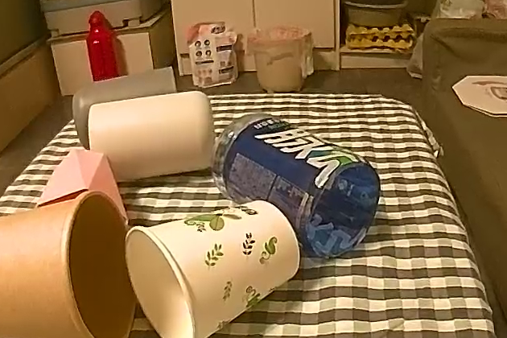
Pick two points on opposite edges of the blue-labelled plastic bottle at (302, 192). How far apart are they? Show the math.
Physical size ~ 11.8 cm
Edges: (216, 149), (370, 226)
Apparent size = sqrt((370 - 216)**2 + (226 - 149)**2) = 172 px
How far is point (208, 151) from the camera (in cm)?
40.1
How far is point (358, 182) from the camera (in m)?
0.303
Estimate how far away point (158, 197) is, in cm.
39.6
